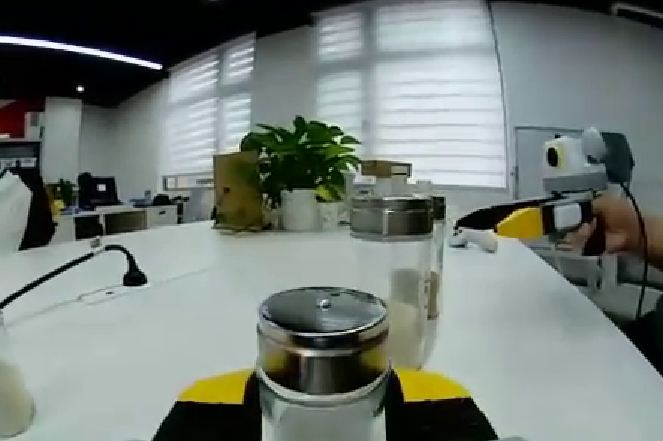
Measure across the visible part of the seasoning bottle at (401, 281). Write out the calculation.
True size ≈ 4.6 cm
Endpoints: (356, 281), (428, 281)
Size in pixels = 428 - 356 = 72 px
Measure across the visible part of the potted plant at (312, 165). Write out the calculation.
True size ≈ 30.7 cm
Endpoints: (260, 190), (352, 147)
Size in pixels = √((352 - 260)² + (190 - 147)²) = 102 px
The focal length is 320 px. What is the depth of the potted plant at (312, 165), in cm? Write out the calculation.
Distance from the camera = focal length × true size / size in pixels = 320 × 30.7 / 102 = 96.3 cm
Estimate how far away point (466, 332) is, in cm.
25.6
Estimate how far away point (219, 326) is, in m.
0.275
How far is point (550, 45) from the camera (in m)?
1.624
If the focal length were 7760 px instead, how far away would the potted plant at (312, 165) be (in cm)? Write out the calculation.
Distance from the camera = focal length × true size / size in pixels = 7760 × 30.7 / 102 = 2335.6 cm
